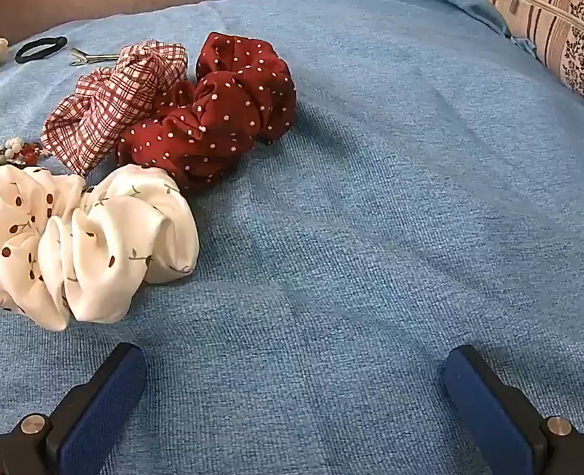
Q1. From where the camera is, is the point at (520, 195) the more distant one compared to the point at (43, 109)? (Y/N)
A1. N

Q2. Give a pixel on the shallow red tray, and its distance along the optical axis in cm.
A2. no shallow red tray in view

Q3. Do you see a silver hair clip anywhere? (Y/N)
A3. Y

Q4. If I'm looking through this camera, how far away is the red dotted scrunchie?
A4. 12.0 centimetres

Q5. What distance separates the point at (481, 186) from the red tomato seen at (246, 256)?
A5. red tomato not found

